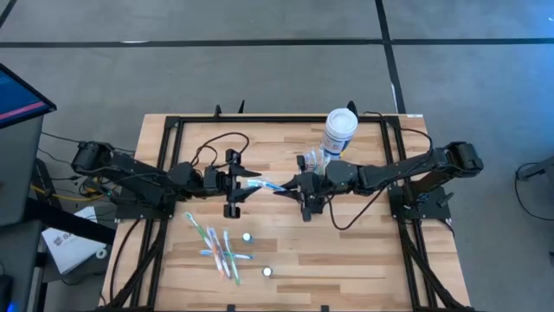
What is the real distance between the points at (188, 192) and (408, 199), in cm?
69.3
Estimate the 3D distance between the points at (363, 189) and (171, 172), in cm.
50.0
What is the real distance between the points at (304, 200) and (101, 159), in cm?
54.2
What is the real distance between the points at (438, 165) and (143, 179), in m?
0.746
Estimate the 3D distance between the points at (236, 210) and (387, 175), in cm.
40.7
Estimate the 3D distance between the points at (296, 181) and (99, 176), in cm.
50.7
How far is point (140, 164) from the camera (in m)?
0.718
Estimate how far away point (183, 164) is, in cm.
70.5
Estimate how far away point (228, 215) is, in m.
0.688
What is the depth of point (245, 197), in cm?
73.5
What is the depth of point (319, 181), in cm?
74.9
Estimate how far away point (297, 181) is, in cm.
76.5
